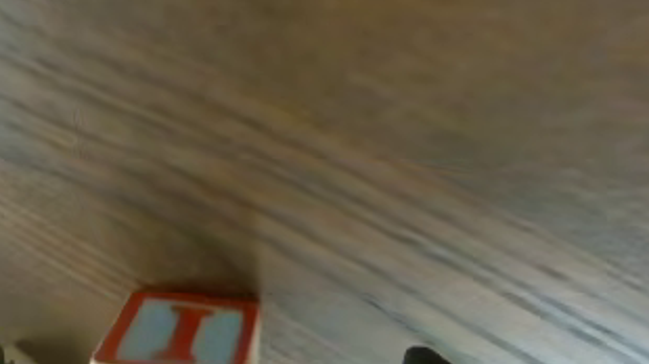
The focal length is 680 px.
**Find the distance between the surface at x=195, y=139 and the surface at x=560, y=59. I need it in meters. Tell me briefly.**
Just about 0.071m.

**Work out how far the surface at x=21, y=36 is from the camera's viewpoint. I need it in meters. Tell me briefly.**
I'd estimate 0.134m.

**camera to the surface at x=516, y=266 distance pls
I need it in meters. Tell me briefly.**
It's roughly 0.148m from the lens.

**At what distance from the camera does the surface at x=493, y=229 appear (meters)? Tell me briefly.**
Approximately 0.145m.

